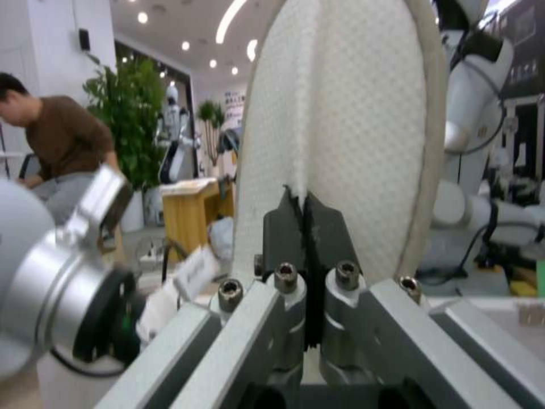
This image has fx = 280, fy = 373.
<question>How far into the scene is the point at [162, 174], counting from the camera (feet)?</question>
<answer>11.3</answer>
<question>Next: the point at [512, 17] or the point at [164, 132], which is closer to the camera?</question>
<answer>point at [512, 17]</answer>
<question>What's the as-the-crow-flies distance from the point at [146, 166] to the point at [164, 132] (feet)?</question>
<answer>1.3</answer>
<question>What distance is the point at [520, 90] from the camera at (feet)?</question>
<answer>6.3</answer>
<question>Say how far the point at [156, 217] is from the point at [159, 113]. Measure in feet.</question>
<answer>3.3</answer>
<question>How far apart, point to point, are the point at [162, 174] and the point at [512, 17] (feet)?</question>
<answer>11.7</answer>
